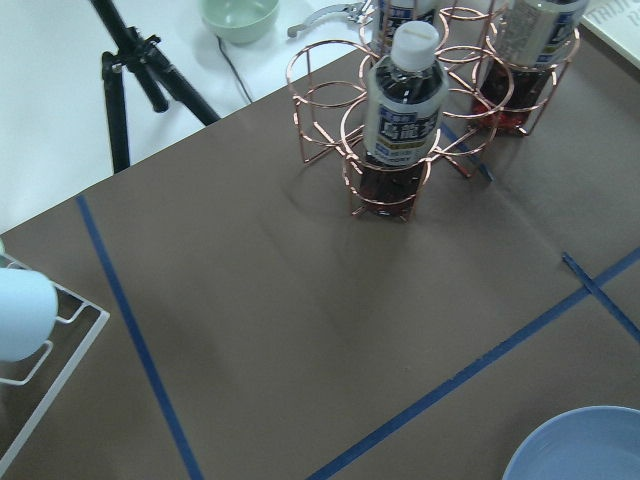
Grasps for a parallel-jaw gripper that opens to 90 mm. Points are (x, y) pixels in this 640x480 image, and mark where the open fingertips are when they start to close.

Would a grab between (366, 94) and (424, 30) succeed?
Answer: Yes

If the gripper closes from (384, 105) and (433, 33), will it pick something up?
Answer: Yes

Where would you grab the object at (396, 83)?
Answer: [[362, 86], [460, 48]]

